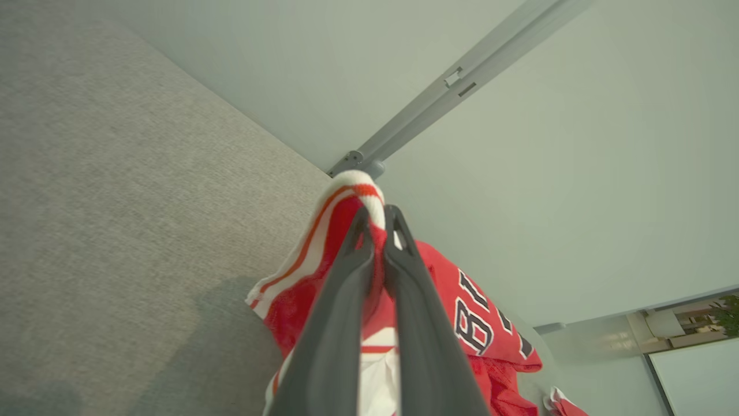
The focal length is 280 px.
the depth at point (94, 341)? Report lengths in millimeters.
142 millimeters
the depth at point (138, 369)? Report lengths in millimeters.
149 millimeters
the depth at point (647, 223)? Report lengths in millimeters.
628 millimeters
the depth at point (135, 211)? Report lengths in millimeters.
187 millimeters
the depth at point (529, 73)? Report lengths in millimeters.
469 millimeters
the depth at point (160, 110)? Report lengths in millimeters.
242 millimeters
